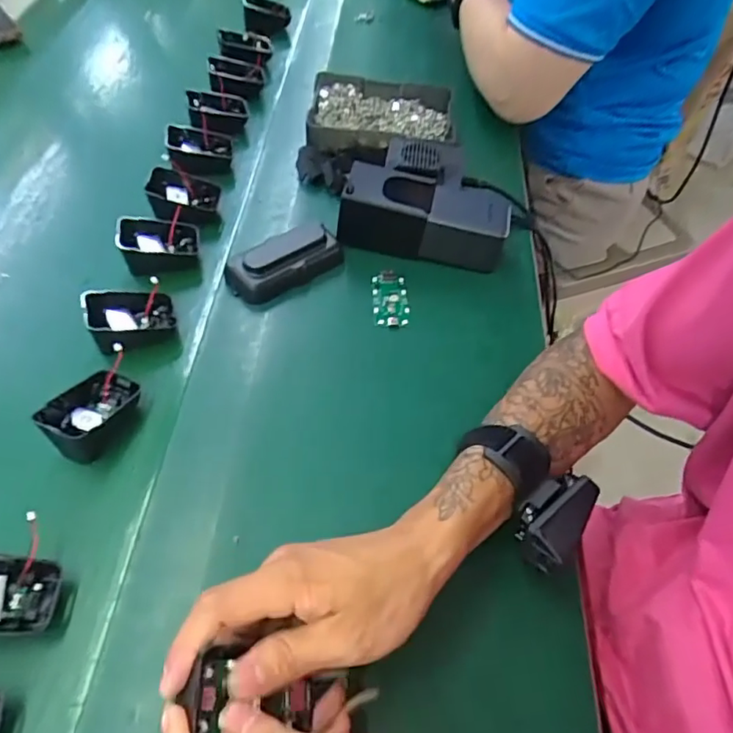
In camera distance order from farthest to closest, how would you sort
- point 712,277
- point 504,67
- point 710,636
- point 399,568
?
point 504,67, point 710,636, point 712,277, point 399,568

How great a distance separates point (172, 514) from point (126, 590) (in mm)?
53

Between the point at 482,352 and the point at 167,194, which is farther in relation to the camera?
the point at 167,194

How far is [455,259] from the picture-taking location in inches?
21.43

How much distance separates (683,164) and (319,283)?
1613 millimetres

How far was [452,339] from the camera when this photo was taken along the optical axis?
0.51m

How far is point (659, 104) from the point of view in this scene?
770 mm

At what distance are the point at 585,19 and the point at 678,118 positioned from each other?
9.76 inches

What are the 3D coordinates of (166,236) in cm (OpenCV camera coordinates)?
(-18.7, -12.2, 52.6)

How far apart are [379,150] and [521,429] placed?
0.40 metres

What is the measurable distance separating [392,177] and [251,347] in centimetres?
21.3

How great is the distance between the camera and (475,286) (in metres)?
0.54

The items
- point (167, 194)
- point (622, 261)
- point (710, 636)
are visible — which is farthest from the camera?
point (622, 261)

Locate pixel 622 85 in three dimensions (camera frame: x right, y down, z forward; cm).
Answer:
(32.8, -36.0, 72.1)

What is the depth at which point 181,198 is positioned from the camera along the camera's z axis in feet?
1.83

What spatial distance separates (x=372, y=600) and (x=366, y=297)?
29.4 cm

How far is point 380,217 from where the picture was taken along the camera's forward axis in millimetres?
521

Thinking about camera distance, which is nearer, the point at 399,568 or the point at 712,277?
the point at 399,568

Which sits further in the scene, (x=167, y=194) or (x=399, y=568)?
(x=167, y=194)

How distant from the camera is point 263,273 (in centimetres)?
49.2

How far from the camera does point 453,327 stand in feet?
1.67

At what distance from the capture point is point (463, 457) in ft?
1.17

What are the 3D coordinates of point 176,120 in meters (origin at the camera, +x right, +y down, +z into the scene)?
(-0.280, -0.363, 0.829)
